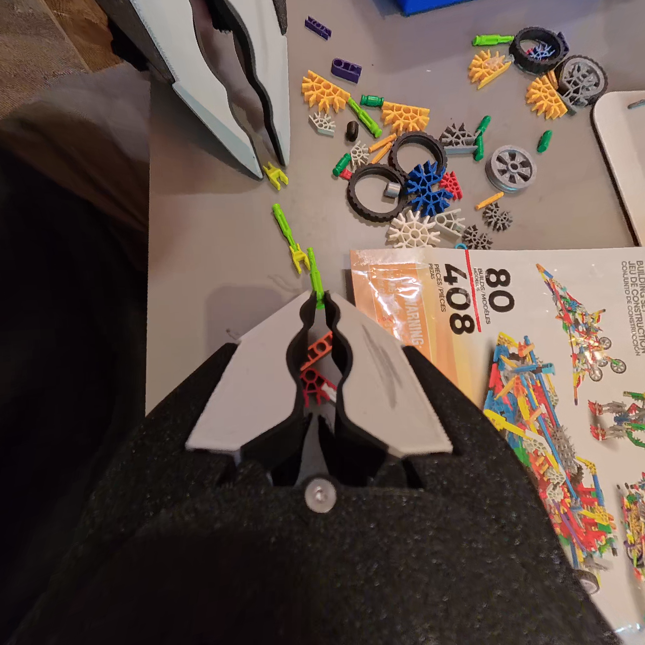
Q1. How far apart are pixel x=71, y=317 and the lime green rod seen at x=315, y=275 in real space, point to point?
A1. about 5.7 in

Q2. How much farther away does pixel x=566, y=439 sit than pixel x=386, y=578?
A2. about 5.4 in

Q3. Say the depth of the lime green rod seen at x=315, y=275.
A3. about 6.9 in

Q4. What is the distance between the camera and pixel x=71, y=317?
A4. about 6.2 in

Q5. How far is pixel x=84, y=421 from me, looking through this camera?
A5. about 6.0 in

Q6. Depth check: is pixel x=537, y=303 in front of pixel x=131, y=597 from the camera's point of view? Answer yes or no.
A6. no

